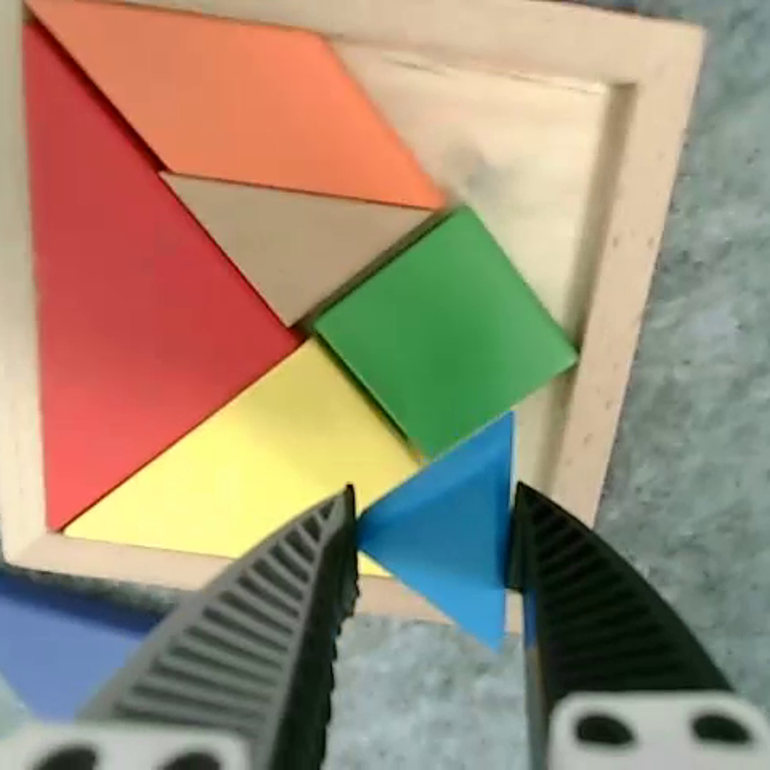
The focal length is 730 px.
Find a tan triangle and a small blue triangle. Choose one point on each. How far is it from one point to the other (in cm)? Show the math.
Tan triangle: at (292, 241), depth ~ 12.1 cm
Small blue triangle: at (451, 515), depth ~ 11.1 cm
Difference in the image plane ~ 5.1 cm
Depth difference = 12.1 - 11.1 = 1.0 cm
Total distance = sqrt(difference in the image plane**2 + depth difference**2) = sqrt(5.1**2 + 1.0**2) = 5.2 cm
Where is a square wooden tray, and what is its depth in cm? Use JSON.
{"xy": [652, 241], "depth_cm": 11.9}
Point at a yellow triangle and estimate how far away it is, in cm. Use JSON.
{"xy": [259, 475], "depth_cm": 14.1}
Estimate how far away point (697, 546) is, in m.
0.16
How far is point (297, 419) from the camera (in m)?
0.14
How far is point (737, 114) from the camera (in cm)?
11.8
